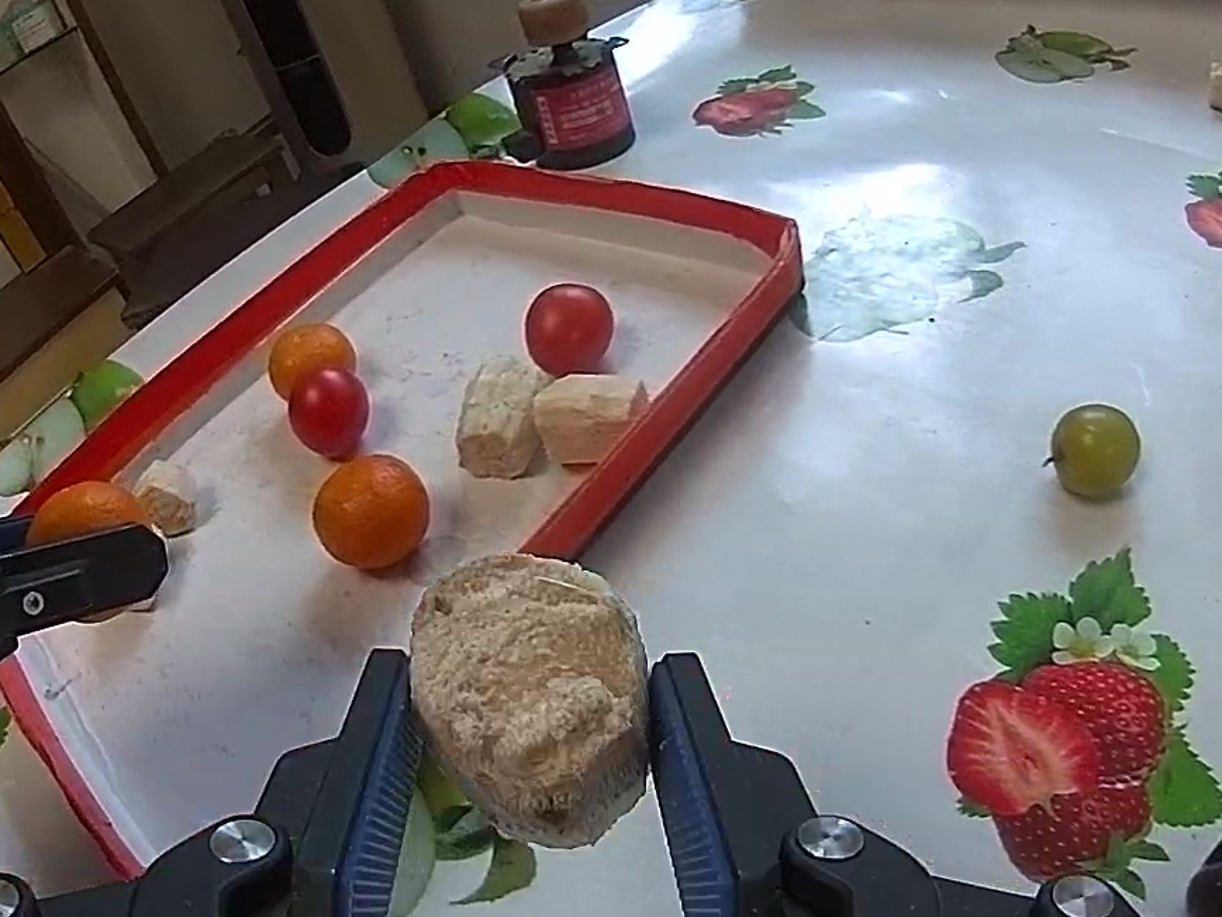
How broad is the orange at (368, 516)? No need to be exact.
36 mm.
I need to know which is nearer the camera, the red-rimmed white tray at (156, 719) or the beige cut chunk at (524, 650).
The beige cut chunk.
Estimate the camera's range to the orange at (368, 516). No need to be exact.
254 mm.
